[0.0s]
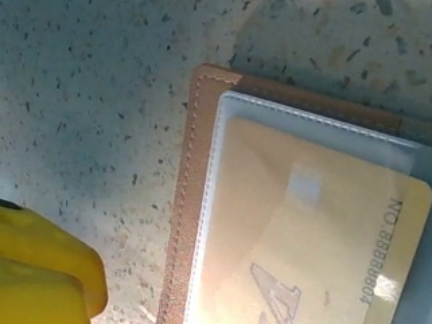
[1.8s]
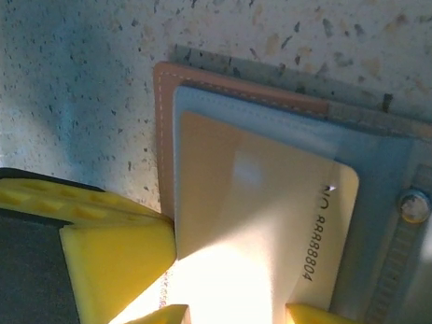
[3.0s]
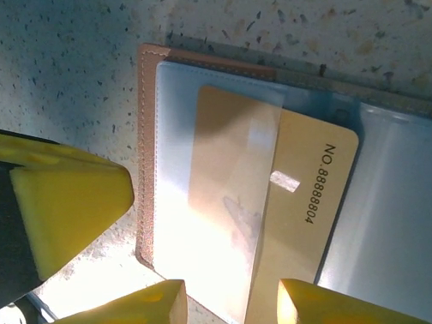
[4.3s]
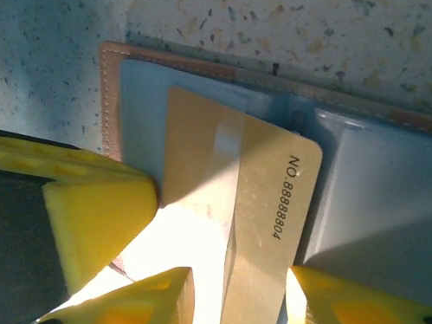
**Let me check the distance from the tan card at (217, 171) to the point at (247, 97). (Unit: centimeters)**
approx. 2.6 centimeters

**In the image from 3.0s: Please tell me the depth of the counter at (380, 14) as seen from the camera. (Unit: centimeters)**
approx. 8.3 centimeters

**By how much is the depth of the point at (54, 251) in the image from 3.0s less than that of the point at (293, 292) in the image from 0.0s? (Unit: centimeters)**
2.8 centimeters

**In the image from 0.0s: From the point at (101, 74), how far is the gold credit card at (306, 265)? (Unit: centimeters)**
approx. 10.2 centimeters

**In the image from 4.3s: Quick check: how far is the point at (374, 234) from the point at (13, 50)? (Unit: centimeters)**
approx. 19.0 centimeters

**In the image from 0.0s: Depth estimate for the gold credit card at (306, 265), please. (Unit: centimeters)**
approx. 12.4 centimeters

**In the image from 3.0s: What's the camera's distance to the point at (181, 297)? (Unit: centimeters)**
approx. 8.6 centimeters

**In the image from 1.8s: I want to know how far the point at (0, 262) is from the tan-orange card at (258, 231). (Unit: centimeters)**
approx. 6.9 centimeters

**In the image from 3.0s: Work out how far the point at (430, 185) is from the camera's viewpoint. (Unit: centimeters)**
approx. 8.5 centimeters

